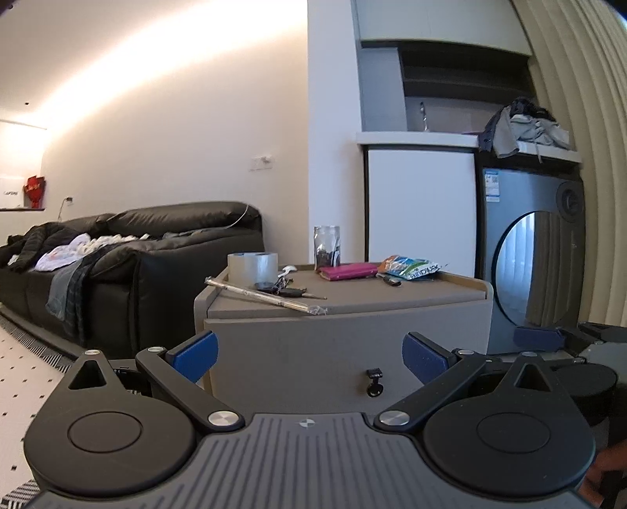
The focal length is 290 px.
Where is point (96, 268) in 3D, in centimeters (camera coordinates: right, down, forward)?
(-83.8, 2.5, 92.6)

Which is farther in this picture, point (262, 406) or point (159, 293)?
point (159, 293)

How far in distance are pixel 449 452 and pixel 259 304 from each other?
13.62 inches

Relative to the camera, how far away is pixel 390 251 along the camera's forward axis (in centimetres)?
118.8

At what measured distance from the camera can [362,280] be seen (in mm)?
574

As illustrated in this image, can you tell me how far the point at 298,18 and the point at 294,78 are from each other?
60.1 cm

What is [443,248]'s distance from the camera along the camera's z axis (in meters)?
1.128

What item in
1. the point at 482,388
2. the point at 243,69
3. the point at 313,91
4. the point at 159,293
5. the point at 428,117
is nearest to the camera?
the point at 482,388

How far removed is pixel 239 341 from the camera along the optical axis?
33.7 centimetres

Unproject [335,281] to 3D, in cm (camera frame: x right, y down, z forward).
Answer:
(4.8, 3.8, 55.2)

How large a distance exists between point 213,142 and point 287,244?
96.6cm

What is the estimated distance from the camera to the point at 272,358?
344 mm

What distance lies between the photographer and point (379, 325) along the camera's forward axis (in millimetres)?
362

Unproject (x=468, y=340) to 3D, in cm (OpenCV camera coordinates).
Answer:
(24.4, 12.0, 39.0)

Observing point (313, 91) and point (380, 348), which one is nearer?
point (380, 348)

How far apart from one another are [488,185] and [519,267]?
0.365 m

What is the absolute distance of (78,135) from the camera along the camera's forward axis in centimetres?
237.6

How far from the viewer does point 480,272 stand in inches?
42.14

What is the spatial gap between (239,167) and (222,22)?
1.439 m

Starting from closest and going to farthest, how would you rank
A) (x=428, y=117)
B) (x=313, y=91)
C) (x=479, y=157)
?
1. (x=479, y=157)
2. (x=313, y=91)
3. (x=428, y=117)

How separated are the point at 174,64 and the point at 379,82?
185.1 centimetres

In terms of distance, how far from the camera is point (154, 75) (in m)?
2.036

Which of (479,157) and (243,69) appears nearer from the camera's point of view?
(479,157)
